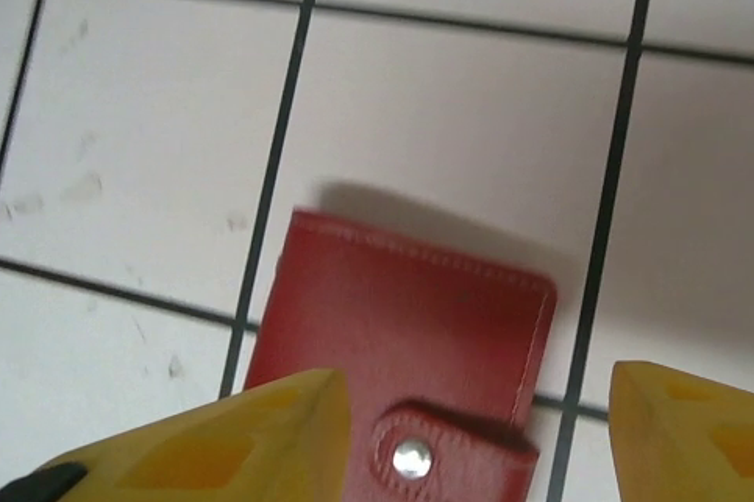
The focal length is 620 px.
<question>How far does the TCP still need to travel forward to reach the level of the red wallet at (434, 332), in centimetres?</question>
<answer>5.6 centimetres.</answer>
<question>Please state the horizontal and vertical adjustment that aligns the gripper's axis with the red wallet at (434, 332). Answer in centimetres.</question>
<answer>Left: 1.0 centimetres, down: 3.6 centimetres.</answer>
